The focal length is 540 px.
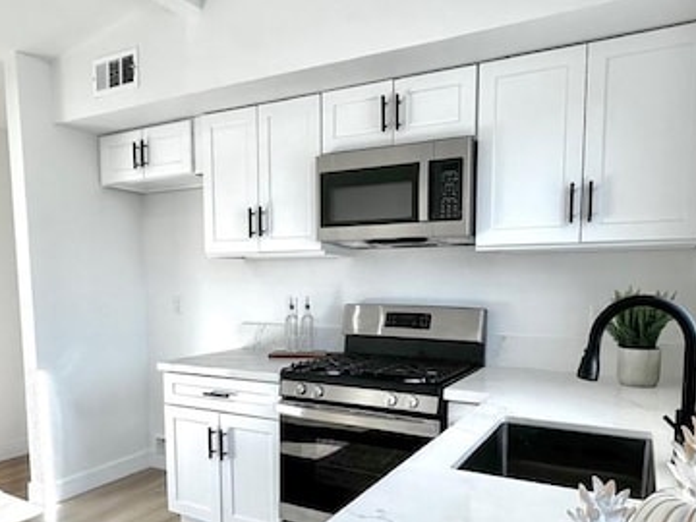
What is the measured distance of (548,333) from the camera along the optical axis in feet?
7.92

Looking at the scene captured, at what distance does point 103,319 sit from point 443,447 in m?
2.85

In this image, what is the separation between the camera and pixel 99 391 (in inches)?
133

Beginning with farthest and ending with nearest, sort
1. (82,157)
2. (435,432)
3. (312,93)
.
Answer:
(82,157) → (312,93) → (435,432)

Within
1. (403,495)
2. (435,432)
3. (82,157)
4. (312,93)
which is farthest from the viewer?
(82,157)

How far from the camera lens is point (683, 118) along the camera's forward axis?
189 centimetres

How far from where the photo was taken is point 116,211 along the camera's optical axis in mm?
3589

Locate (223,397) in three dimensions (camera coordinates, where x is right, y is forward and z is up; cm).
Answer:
(-61, 258, -68)

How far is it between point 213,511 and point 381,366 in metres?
1.16

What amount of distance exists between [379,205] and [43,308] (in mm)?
2049

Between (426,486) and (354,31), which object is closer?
(426,486)

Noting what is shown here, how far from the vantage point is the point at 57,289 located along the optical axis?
3.16 m

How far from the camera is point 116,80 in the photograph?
2.94 m

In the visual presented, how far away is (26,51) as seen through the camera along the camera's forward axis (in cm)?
309

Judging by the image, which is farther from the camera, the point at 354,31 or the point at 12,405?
the point at 12,405

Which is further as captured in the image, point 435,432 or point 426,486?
point 435,432

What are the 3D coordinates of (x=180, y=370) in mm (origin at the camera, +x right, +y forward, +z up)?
(-847, 2712, -571)

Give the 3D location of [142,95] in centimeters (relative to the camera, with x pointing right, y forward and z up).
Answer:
(-101, 283, 79)

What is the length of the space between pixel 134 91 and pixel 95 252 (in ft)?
3.57

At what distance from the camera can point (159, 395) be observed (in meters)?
3.69

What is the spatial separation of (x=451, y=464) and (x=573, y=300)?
1.51 m

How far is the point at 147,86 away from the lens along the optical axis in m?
2.81

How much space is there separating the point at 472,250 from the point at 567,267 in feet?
1.46
